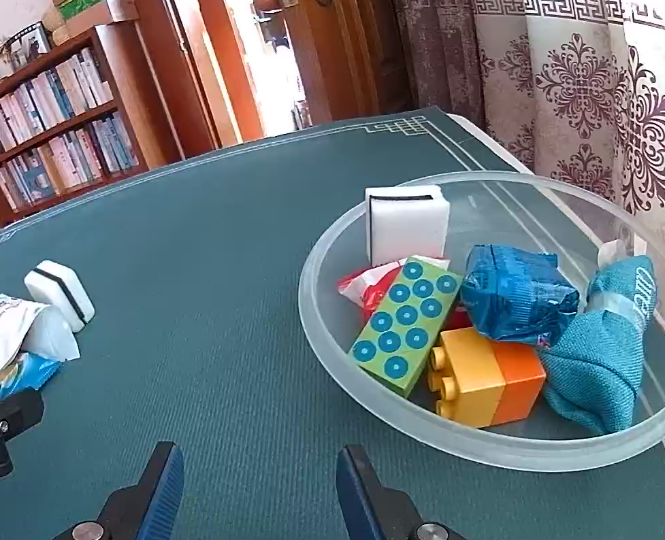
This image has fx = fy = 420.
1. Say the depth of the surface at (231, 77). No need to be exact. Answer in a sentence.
From the viewpoint of this photo, the surface at (231, 77) is 2227 millimetres away.
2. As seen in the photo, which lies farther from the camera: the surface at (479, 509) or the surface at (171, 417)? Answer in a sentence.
When the surface at (479, 509) and the surface at (171, 417) are compared by camera distance, the farther is the surface at (171, 417).
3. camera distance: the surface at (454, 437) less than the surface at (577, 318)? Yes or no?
Yes
